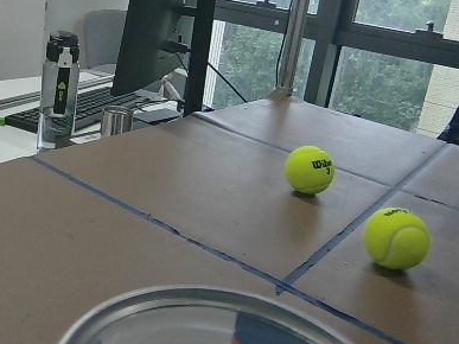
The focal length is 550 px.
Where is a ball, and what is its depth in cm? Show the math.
Position in the image: (397, 239)
Opposite edges: (397, 208), (397, 269)
Size in the image = 269 - 208 = 61 px
Actual size ≈ 6.5 cm
Depth = focal length × actual size / size in the image = 550 × 6.5 / 61 = 58.6 cm
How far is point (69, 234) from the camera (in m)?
0.587
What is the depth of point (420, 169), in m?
0.970
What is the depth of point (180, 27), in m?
1.297
